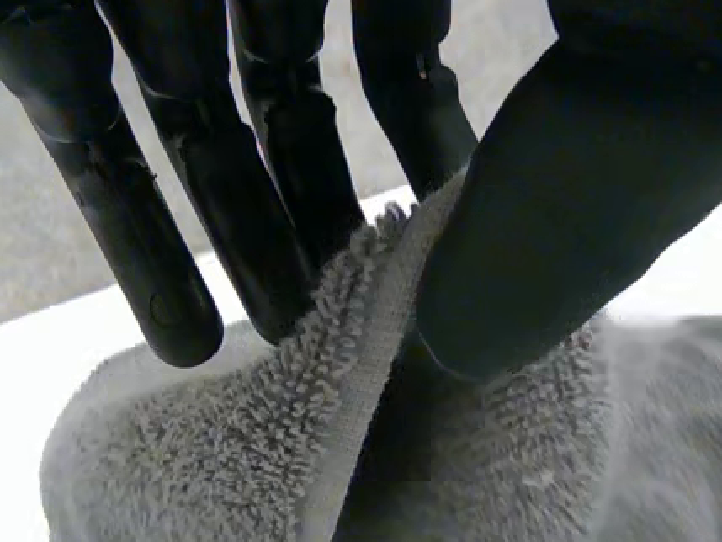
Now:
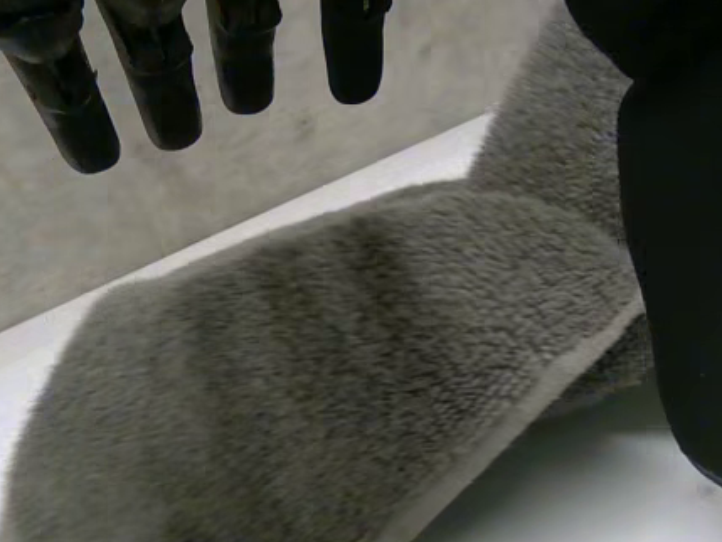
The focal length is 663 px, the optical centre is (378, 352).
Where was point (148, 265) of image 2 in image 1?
[107, 288]
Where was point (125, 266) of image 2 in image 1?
[82, 287]
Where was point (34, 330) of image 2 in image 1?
out of view
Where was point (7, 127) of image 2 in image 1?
out of view
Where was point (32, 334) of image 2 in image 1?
out of view
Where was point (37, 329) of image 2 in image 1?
out of view
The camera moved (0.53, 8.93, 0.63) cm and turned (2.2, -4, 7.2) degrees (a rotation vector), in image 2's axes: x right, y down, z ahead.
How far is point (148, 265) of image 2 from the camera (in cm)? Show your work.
In image 1: (107, 288)
Lens distortion: small
Without the rotation = (107, 288) rotated by (-2.2, 4, -7.2) degrees = (156, 345)
Parallax in y = 345 - 265 = 80 px
Pixels from centre = 345 - 352 = -7 px
Depth = (focal length × move down - pixels from centre × move ahead) / parallax = (663 × 8.93 - (-7) × 0.63) / 80 = (5920.59 - (-4.41)) / 80 = 5925 / 80 = 74.1 cm
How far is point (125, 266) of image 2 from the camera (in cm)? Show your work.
In image 1: (82, 287)
Lens distortion: small
Without the rotation = (82, 287) rotated by (-2.2, 4, -7.2) degrees = (132, 348)
Parallax in y = 348 - 266 = 82 px
Pixels from centre = 348 - 352 = -4 px
Depth = (focal length × move down - pixels from centre × move ahead) / parallax = (663 × 8.93 - (-4) × 0.63) / 82 = (5920.59 - (-2.52)) / 82 = 5923.11 / 82 = 72.2 cm
